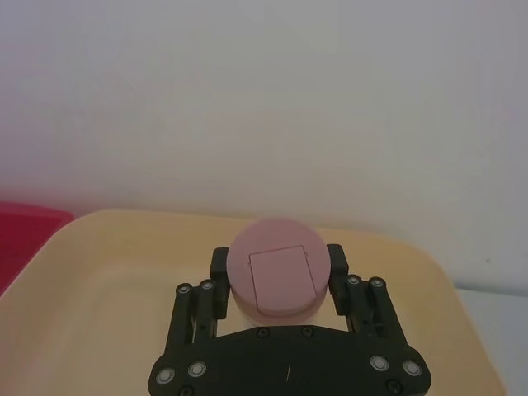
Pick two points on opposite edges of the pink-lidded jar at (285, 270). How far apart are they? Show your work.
Actual size ≈ 5.0 cm
Opposite edges: (227, 270), (330, 270)
Size in the image = 330 - 227 = 103 px
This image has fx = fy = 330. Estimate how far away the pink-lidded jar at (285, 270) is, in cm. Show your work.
Distance from the camera = focal length · actual size / size in the image = 330 · 5.0 / 103 = 16.0 cm
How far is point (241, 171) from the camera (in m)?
0.31
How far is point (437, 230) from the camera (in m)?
0.33
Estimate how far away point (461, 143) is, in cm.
27.1
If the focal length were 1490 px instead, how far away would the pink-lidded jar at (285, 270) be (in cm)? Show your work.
Distance from the camera = focal length · actual size / size in the image = 1490 · 5.0 / 103 = 72.3 cm
